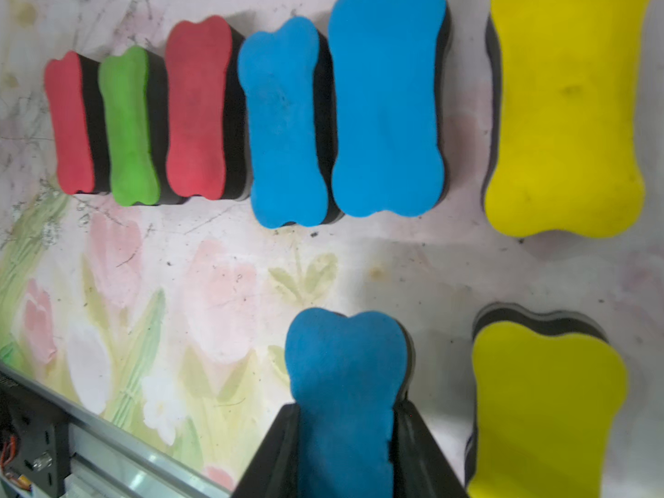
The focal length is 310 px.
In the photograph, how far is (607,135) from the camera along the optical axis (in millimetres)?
75

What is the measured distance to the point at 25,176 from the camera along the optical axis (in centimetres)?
24.9

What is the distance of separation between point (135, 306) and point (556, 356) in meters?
0.227

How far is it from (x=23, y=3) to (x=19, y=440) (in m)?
0.327

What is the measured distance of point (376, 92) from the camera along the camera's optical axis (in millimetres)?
101

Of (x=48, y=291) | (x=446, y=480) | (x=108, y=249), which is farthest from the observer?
(x=48, y=291)

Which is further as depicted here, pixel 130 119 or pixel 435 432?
pixel 130 119

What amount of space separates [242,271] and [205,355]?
57 mm

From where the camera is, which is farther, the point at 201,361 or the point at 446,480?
the point at 201,361

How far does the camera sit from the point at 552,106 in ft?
0.259

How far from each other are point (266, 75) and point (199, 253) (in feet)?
0.320

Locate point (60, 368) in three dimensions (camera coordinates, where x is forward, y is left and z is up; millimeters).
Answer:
(260, 220, -90)

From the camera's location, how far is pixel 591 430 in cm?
8.5

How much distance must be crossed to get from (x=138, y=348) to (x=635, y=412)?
25.3 centimetres

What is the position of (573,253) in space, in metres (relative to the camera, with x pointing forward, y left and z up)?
(0.098, -0.079, -0.001)

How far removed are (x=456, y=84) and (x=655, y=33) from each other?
0.053m

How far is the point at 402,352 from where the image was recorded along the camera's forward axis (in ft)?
0.284

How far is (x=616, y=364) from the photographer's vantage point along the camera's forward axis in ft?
0.266

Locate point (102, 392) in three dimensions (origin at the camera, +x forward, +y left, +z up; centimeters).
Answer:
(23.6, 16.9, -9.9)

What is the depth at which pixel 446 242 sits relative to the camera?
115 mm

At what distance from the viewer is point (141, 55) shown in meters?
0.147

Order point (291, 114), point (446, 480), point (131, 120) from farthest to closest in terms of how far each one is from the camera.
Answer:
point (131, 120), point (291, 114), point (446, 480)

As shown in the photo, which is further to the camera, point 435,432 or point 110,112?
point 110,112
